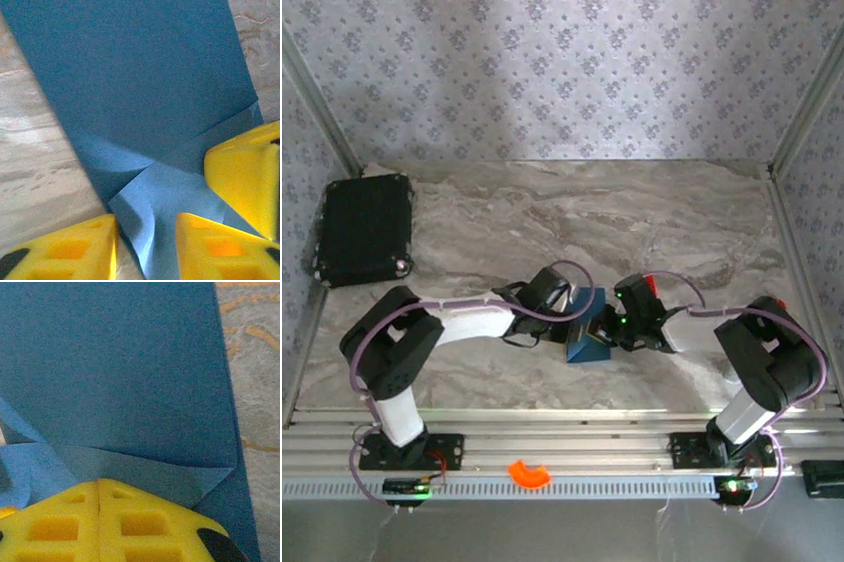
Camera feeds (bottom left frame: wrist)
Measure how far the paper near (96, 323) is from the gripper's fingertips. 2.0 inches
